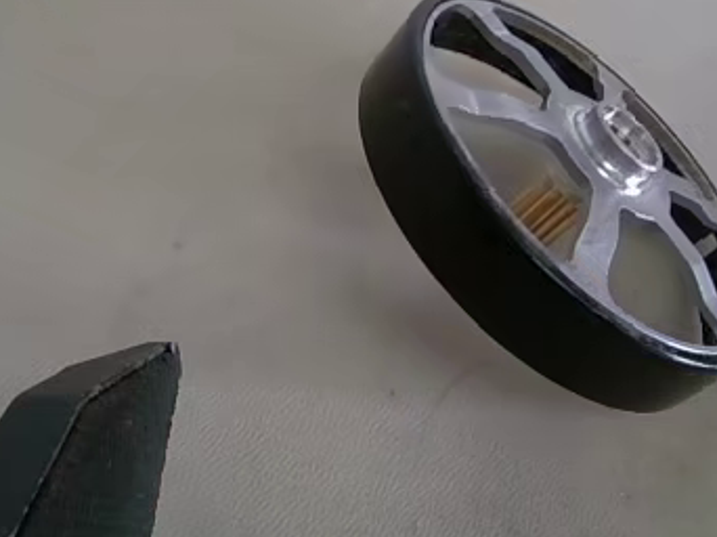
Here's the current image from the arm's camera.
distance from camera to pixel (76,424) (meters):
0.071
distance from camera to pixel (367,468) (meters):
0.128
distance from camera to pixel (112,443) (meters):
0.079
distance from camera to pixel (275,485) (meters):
0.122
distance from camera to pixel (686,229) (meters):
0.173
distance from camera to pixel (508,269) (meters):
0.133
